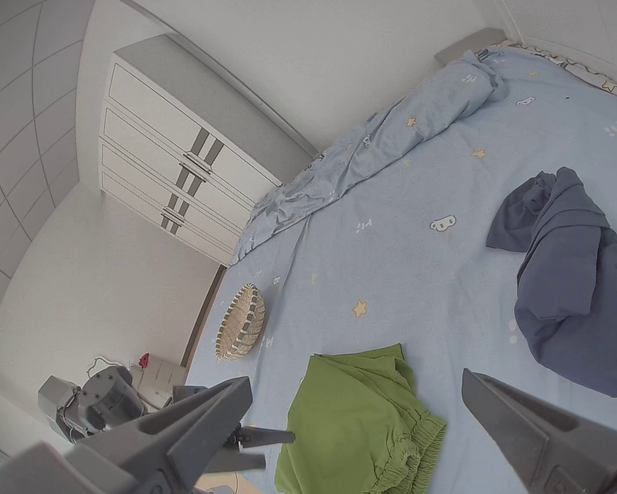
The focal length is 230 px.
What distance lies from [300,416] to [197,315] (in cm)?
368.6

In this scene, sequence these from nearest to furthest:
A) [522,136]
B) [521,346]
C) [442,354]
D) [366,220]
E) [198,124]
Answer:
[521,346], [442,354], [522,136], [366,220], [198,124]

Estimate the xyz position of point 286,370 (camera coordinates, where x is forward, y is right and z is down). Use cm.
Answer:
(51.2, -6.0, 29.5)

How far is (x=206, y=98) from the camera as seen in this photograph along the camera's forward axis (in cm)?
136.3

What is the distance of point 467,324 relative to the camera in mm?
257

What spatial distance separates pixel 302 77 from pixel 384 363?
5.782 ft

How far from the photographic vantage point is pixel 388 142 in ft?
2.191

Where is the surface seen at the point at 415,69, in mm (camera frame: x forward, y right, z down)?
(1151, 625, -1155)

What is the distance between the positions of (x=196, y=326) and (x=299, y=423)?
3675mm

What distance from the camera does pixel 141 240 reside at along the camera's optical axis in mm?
3257

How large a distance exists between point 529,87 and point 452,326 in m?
0.673

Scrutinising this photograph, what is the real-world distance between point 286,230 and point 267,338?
51.4 centimetres

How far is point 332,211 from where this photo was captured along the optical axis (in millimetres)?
795

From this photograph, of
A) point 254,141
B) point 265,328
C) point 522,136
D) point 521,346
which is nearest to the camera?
point 521,346

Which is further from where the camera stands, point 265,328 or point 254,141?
point 254,141

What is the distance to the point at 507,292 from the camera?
23.2cm

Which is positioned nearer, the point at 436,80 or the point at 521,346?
the point at 521,346

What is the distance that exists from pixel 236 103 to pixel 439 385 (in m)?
1.924

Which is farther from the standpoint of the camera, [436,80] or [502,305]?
[436,80]

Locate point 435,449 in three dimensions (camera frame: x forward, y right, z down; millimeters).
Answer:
(184, 144, 246)

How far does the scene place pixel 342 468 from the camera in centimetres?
23.6

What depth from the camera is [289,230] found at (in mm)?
1022

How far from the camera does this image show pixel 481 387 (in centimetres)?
5.7
